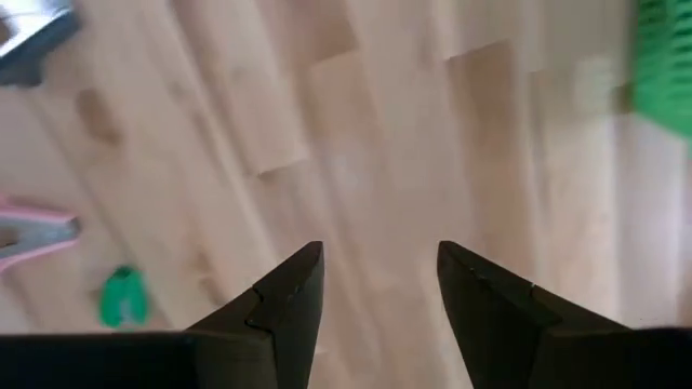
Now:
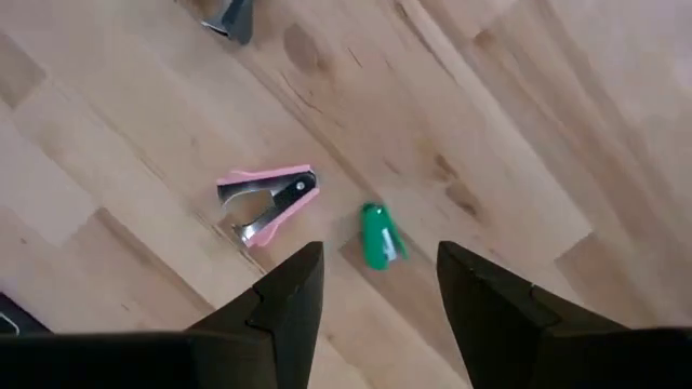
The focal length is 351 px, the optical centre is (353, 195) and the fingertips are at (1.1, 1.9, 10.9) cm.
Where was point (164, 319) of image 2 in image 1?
out of view
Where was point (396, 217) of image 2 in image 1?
[151, 284]
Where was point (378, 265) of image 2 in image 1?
[112, 321]
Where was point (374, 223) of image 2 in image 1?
[123, 284]
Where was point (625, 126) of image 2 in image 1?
[367, 287]
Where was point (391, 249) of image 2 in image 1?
[128, 313]
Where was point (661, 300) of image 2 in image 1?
out of view
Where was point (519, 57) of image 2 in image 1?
[294, 203]
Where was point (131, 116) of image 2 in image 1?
out of view
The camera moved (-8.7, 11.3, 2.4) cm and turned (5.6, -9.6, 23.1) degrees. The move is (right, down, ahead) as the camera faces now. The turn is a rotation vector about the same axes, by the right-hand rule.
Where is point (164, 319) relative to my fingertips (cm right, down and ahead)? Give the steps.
Same point in image 1: out of view, so can't triangulate
Depth ≈ 23.6 cm
Right of the camera ≈ -12.9 cm
Down from the camera ≈ 8.5 cm
Offset = (right, down, depth) - fingertips = (-12.9, 8.5, 23.6) - (1.1, 1.9, 10.9) = (-14.0, 6.6, 12.7) cm
Is that point where the fingertips would close? no
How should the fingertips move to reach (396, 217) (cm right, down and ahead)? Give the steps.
Same point in image 1: (151, 284)
Lens distortion: small
Without the rotation = (151, 284) rotated by (-5.6, 9.6, -23.1) degrees = (270, 373)
Disparity in y = 373 - 217 = 156 px
Pixels from centre = 373 - 195 = 178 px
Depth = (focal length * move down - pixels from centre * move ahead) / disparity = (351 * 11.3 - 178 * 2.4) / 156 = (3966.3 - 427.2) / 156 = 3539.1 / 156 = 22.7 cm
Right of the camera = (x - centre x) * depth / focal length = (396 - 353) * 22.7 / 351 = 2.8 cm
Down from the camera = (y - centre y) * depth / focal length = (217 - 195) * 22.7 / 351 = 1.4 cm
Offset = (right, down, depth) - fingertips = (2.8, 1.4, 22.7) - (1.1, 1.9, 10.9) = (1.7, -0.5, 11.8) cm
Is that point where the fingertips would close? no
